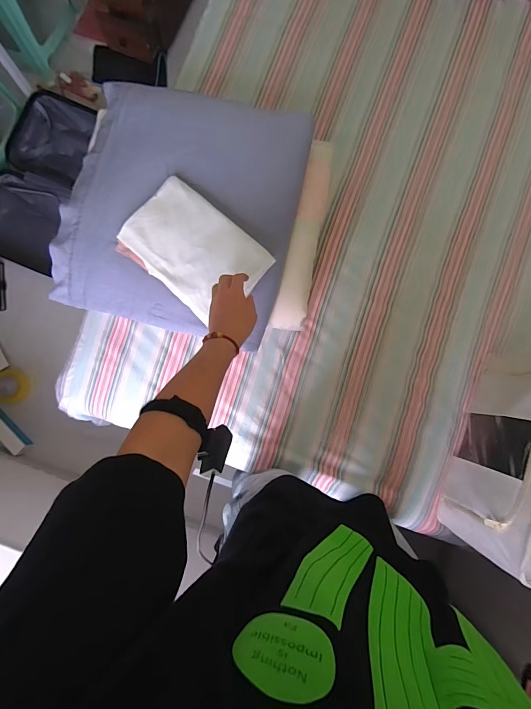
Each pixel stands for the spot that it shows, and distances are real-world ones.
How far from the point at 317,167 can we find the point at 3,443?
1530 mm

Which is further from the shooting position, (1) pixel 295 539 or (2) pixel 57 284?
(2) pixel 57 284

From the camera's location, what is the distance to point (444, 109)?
1.092 m

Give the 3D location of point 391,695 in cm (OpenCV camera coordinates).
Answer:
(8.5, 23.1, 22.8)

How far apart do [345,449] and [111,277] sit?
0.737 m

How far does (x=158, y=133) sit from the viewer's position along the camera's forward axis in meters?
0.765

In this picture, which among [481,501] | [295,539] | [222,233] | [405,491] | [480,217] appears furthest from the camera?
[480,217]

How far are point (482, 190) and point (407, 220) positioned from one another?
0.235m

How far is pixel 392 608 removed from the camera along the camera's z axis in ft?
1.128

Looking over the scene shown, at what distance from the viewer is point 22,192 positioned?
1514 mm

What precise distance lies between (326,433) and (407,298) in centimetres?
45.0

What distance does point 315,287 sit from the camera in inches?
39.51

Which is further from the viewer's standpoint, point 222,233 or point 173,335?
point 173,335

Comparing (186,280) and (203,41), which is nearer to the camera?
(186,280)

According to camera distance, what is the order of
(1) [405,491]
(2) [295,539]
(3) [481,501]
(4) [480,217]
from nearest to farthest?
(2) [295,539]
(3) [481,501]
(1) [405,491]
(4) [480,217]

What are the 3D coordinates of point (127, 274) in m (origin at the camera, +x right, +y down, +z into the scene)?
(-0.297, -0.170, 0.736)

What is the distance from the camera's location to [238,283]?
605 mm

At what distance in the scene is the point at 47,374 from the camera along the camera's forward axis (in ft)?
4.833

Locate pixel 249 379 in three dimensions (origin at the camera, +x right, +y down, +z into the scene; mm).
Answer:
(-46, 71, 969)

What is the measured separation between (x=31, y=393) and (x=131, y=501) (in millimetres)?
1420

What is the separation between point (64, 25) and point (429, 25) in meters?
1.574

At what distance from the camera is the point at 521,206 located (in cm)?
106.7

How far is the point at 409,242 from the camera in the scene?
1041mm
